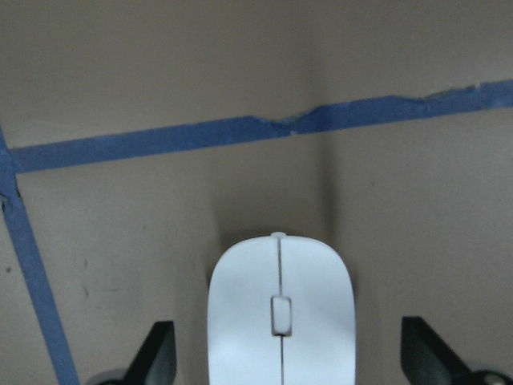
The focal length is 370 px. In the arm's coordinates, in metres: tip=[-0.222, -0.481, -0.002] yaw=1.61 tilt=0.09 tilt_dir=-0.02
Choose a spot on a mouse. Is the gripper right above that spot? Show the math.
Mouse: pixel (282, 324)
Spot straight below the gripper: (285, 327)
Error right in the image ~ -0.002 m
Error up in the image ~ 0.013 m
Image right, in the arm's axes = (cos(yaw), sin(yaw)) = (cos(1.61), sin(1.61)) = (-0.039, 0.999)
Image up, in the arm's axes = (-sin(yaw), cos(yaw)) = (-0.999, -0.039)
Move = error right * image right + error up * image up = -0.002 * (-0.039, 0.999) + 0.013 * (-0.999, -0.039) = (-0.013, -0.003) m
New position = tip + move = (-0.222, -0.481) + (-0.013, -0.003) = (-0.235, -0.484) m
Length of the move = sqrt((-0.013)**2 + (-0.003)**2) = 0.013 m
Lined up (within 0.02 m)? 0.013 < 0.02, so yes
